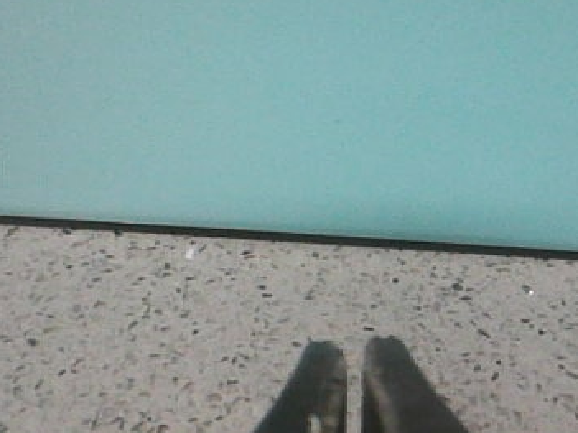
From the lens, point x=221, y=389 is about 18 cm away.
The distance between the lens and point x=384, y=270 is 21 cm.
Along the camera's viewing axis, point x=270, y=305 is 20 cm out.
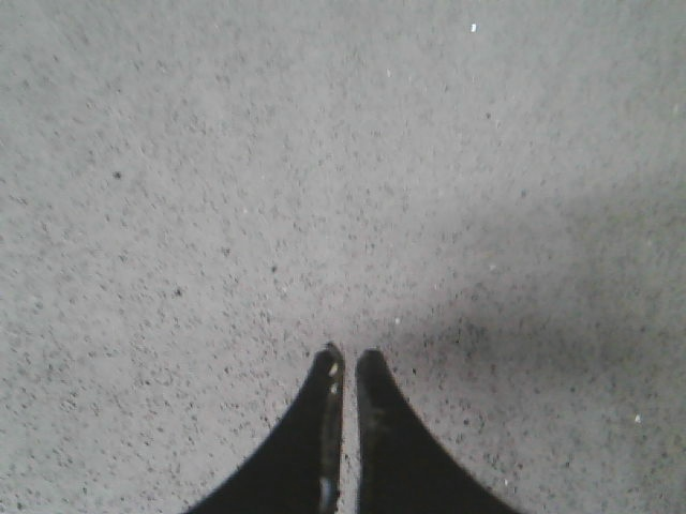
From the lens, point x=422, y=341 is about 31 cm away.
The distance between the lens and point x=65, y=424 is 30 cm.
Along the camera's viewing axis, point x=234, y=305 is 32 cm out.
